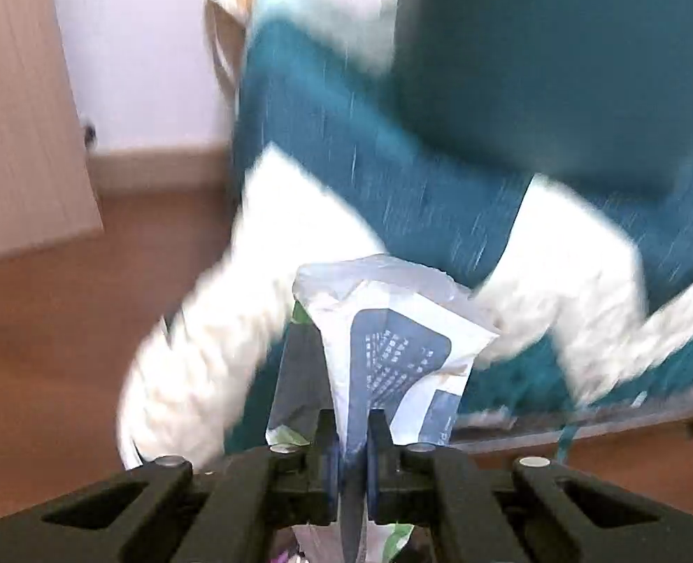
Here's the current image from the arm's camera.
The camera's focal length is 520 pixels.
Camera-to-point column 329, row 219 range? about 22.4 cm
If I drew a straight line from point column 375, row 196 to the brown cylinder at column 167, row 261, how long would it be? not in the image
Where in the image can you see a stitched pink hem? no stitched pink hem visible
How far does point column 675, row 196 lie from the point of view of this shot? about 27.0 cm
